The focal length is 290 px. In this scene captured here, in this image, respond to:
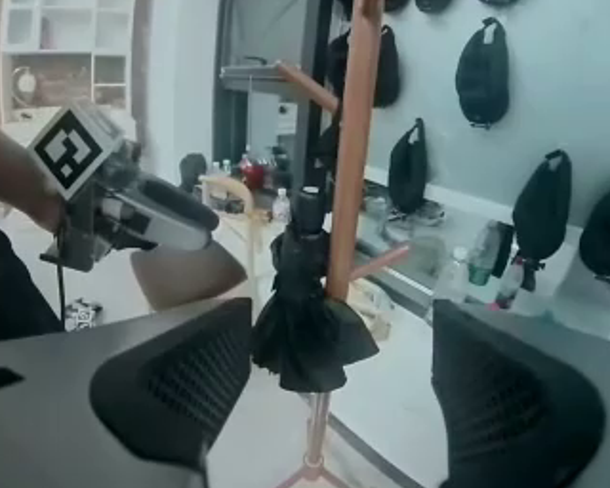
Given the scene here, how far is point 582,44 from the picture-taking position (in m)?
0.36

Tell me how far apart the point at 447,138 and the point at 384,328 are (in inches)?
23.27

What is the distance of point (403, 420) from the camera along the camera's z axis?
0.74 m

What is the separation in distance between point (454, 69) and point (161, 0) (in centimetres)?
206.4

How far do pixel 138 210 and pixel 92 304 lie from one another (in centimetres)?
144.6

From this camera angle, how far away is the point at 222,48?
1441 mm

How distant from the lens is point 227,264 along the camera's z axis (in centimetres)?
110.9

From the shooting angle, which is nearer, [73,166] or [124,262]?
[73,166]

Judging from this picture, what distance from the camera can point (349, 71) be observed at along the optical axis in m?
0.25

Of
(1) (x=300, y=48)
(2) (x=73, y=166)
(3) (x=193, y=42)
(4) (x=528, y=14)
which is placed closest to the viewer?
(2) (x=73, y=166)

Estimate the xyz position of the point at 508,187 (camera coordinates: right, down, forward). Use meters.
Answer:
(0.525, -0.120, 0.634)

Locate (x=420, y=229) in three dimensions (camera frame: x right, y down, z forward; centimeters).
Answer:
(46.3, -4.4, 112.1)

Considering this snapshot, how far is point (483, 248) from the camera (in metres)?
0.89

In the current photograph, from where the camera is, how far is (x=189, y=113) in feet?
5.20

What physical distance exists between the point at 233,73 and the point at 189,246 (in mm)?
1489

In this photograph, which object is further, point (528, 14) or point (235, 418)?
point (235, 418)

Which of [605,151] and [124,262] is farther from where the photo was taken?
[124,262]

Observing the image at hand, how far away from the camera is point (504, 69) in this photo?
492 millimetres

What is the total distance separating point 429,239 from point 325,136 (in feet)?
1.92

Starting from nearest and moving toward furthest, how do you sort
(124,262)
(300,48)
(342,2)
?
(342,2) → (300,48) → (124,262)

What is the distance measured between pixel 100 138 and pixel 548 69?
84.0cm

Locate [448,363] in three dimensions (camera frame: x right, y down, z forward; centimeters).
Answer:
(4.3, 4.0, 8.6)

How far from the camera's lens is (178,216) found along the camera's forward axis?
281 millimetres
